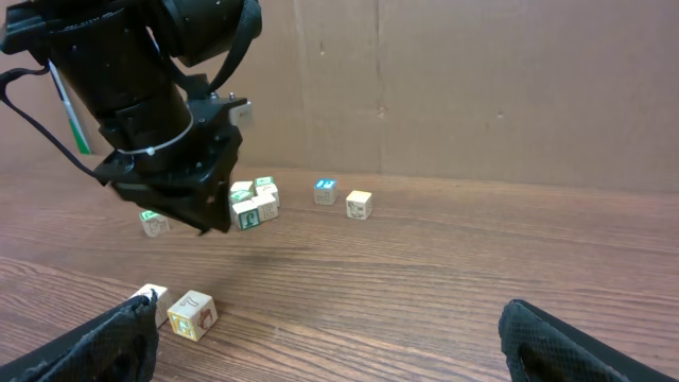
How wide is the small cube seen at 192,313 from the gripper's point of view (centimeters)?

4.8 centimeters

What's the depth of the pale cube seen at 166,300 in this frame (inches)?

13.7 inches

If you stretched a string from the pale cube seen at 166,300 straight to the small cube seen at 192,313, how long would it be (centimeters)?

5.1 centimeters

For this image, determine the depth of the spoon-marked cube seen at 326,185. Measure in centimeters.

54.3 centimeters

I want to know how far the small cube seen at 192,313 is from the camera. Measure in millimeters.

315 millimeters

